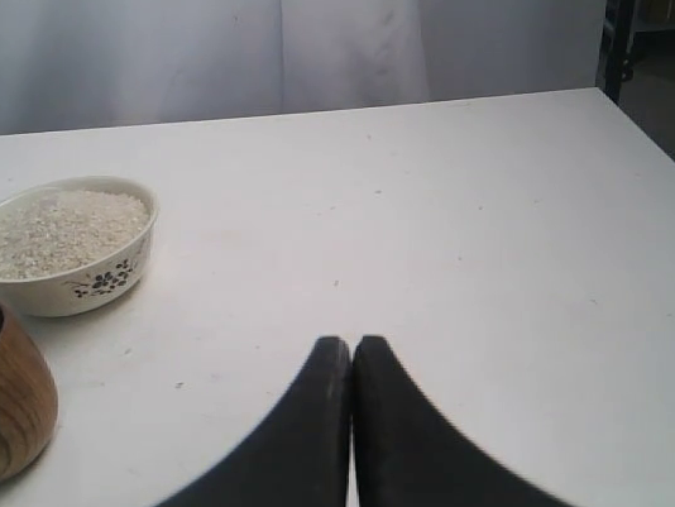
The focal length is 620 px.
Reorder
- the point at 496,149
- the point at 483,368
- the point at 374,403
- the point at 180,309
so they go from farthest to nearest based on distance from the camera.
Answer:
1. the point at 496,149
2. the point at 180,309
3. the point at 483,368
4. the point at 374,403

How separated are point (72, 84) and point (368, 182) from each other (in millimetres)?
521

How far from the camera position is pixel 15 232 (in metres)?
0.417

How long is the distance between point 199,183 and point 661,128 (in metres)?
1.969

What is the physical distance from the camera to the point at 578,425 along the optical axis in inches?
12.62

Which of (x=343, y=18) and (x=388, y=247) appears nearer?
(x=388, y=247)

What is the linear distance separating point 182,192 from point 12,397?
28.1 centimetres

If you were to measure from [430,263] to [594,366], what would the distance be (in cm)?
13.0

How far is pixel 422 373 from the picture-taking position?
1.166 feet

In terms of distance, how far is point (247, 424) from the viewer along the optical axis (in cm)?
33.3

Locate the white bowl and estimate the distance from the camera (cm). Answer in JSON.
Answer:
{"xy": [58, 277], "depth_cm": 36.9}

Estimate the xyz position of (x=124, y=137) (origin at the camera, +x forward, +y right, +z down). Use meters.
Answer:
(0.656, -0.223, -0.122)

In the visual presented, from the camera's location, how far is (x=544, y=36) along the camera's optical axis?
80.4 centimetres

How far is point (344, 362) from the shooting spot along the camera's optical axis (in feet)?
0.378

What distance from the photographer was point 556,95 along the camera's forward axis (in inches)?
26.32

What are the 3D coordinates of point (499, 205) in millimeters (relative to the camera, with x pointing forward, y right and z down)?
(496, 130, -38)

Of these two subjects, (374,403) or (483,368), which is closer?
(374,403)

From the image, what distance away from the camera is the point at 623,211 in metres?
0.478
